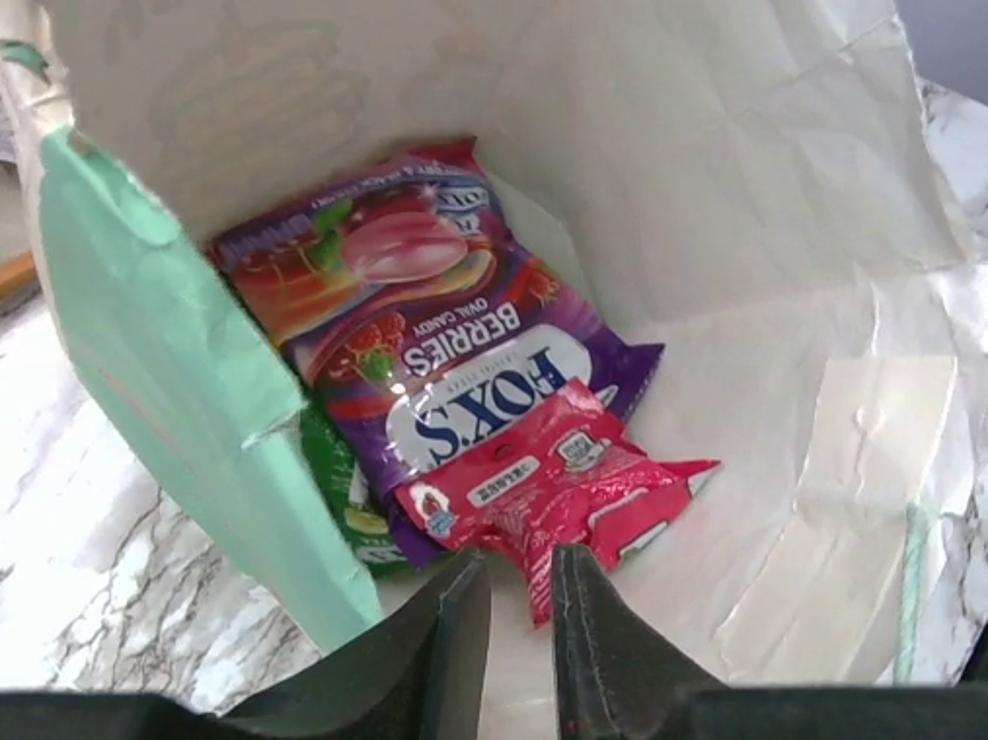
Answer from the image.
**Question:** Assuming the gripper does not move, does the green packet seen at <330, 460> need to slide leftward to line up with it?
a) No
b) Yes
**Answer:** a

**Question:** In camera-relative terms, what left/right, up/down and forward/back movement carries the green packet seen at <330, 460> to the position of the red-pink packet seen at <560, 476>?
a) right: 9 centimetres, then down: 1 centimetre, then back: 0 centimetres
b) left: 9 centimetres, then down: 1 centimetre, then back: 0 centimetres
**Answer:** a

